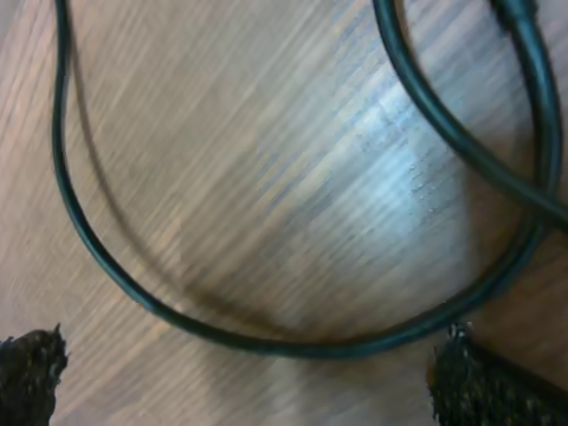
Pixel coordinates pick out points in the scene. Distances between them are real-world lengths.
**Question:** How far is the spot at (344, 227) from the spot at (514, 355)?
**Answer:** 5.1 cm

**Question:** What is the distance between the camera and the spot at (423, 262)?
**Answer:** The spot at (423, 262) sits about 10.3 cm away.

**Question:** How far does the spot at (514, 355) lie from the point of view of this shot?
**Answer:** The depth is 9.6 cm.

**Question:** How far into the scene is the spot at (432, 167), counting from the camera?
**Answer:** Around 10.0 cm.

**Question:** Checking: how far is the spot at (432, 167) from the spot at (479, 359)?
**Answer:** Best guess: 4.5 cm.

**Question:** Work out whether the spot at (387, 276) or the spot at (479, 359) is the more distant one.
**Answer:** The more distant is the spot at (387, 276).

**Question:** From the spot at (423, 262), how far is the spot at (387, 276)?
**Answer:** Estimated: 1.0 cm.

